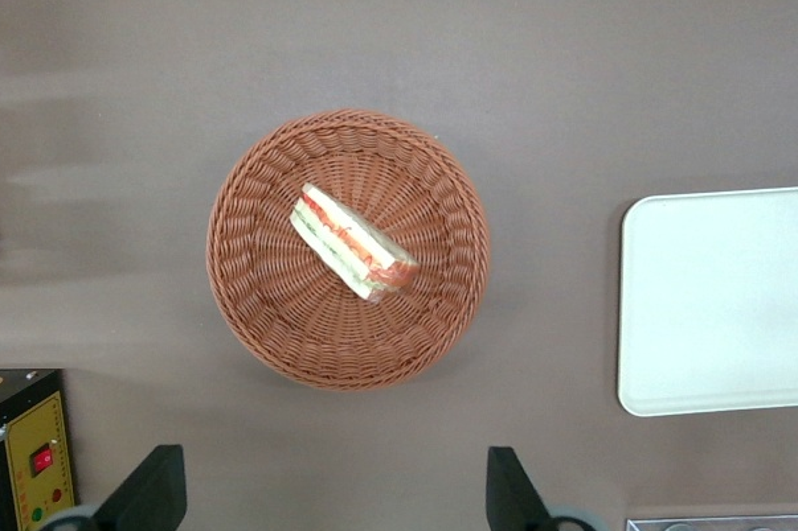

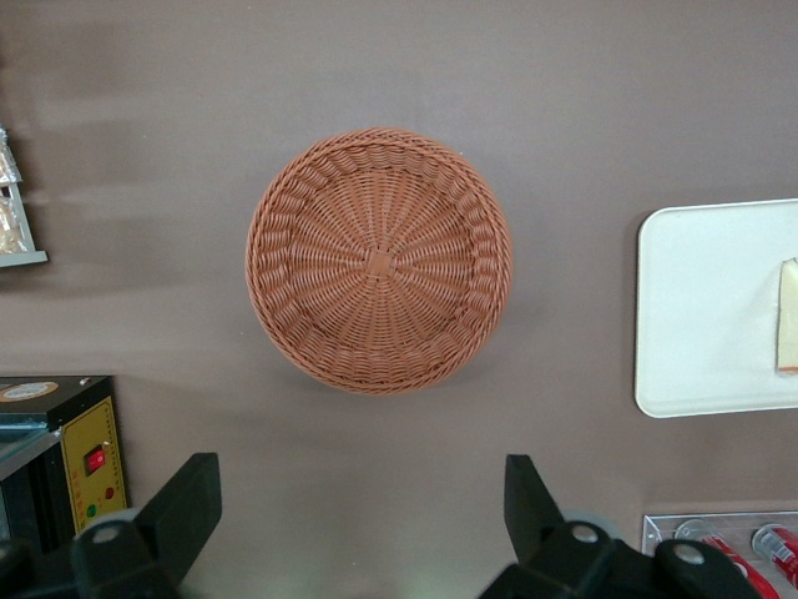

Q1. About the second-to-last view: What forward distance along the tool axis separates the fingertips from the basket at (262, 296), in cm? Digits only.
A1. 42.1

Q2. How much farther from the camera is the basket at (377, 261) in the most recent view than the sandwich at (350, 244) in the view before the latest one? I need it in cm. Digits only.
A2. 9.2

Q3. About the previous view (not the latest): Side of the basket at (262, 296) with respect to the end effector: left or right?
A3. left

